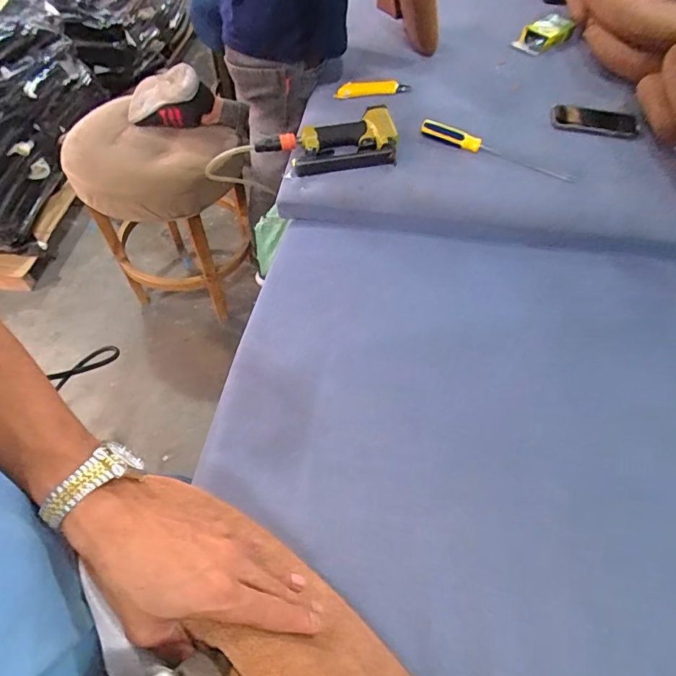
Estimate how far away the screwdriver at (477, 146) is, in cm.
79.9
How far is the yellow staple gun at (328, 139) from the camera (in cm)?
80.8
